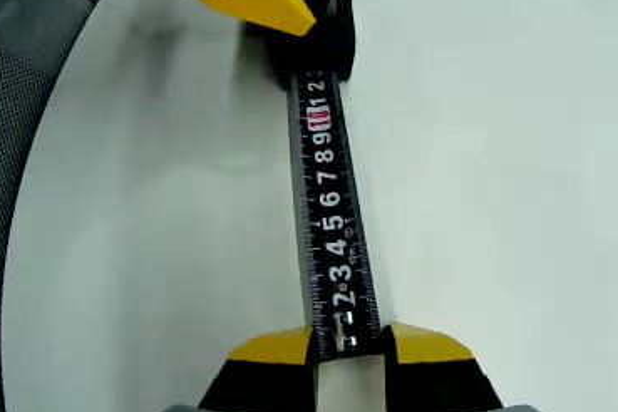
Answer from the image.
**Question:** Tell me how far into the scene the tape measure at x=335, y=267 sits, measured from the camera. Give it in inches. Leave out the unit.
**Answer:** 4.9

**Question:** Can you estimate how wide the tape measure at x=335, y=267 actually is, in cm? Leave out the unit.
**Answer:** 2.4

